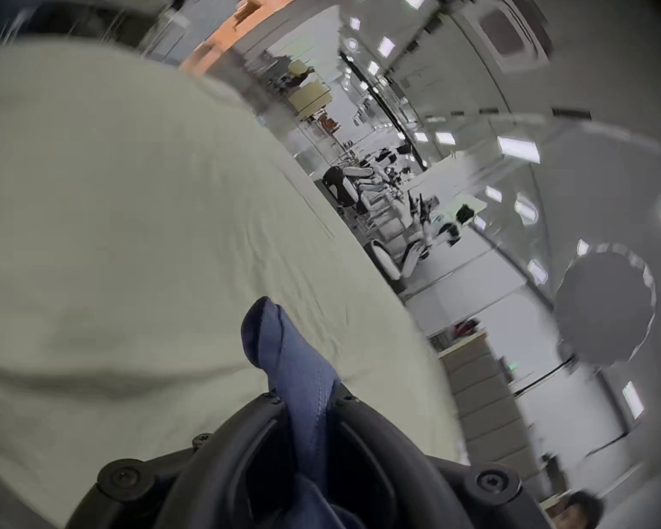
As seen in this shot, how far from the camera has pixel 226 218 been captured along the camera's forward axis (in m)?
0.355

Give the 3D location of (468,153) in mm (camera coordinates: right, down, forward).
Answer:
(3679, -2963, 5397)

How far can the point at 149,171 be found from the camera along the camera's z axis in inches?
9.92

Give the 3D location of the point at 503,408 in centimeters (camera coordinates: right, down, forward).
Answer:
(93.5, 73.6, 92.4)

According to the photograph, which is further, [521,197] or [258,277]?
[521,197]

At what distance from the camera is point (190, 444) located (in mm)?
136

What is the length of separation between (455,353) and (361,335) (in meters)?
1.236

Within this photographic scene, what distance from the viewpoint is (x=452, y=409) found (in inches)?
40.30

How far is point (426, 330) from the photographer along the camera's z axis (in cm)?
314.3

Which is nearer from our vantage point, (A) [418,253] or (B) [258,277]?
(B) [258,277]

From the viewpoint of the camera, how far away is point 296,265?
47.3cm

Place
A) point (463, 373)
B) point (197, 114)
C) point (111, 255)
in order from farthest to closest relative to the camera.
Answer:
point (463, 373)
point (197, 114)
point (111, 255)

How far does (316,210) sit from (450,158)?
248.66 inches

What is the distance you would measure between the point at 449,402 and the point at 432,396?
1.154ft

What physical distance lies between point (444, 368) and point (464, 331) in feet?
15.174

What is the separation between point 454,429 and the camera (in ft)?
2.889

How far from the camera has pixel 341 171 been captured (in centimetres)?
383.4

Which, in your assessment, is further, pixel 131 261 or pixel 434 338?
pixel 434 338

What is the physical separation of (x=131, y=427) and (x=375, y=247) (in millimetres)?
2893

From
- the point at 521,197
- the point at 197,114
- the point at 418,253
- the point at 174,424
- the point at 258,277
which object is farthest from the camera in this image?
the point at 521,197

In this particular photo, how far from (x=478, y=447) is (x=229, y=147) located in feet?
5.227

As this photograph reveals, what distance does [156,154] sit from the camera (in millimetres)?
277

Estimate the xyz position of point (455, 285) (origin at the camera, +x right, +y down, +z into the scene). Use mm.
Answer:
(1904, 296, 3401)
